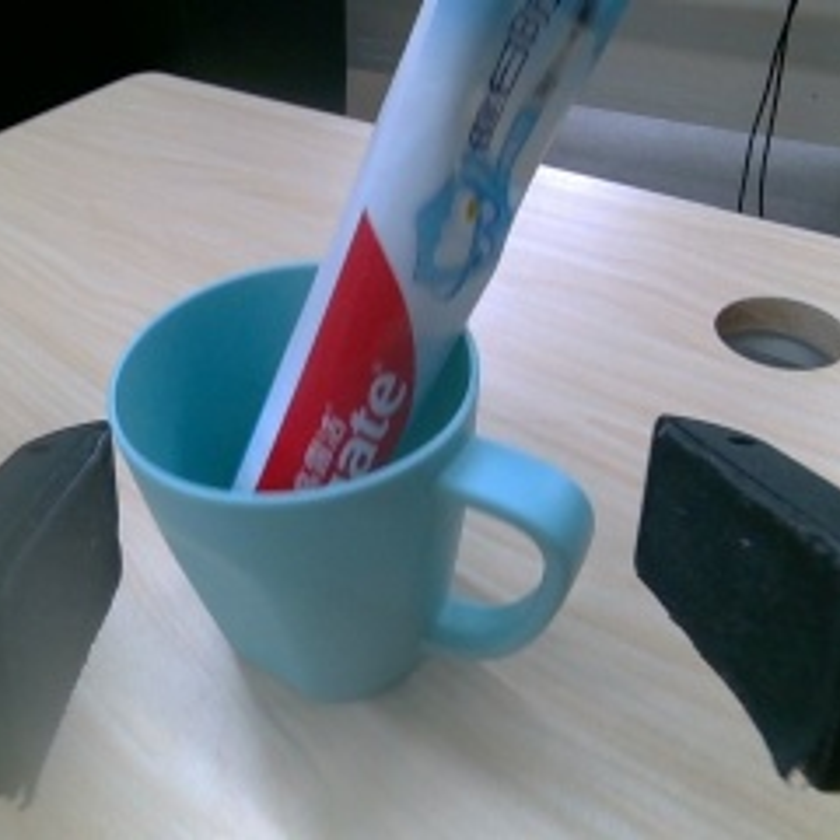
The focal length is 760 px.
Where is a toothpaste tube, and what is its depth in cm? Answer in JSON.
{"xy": [498, 61], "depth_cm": 14.4}
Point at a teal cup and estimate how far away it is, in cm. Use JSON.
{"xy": [316, 568], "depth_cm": 16.5}
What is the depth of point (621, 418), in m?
0.29
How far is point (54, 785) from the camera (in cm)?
21.4
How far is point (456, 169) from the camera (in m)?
0.15
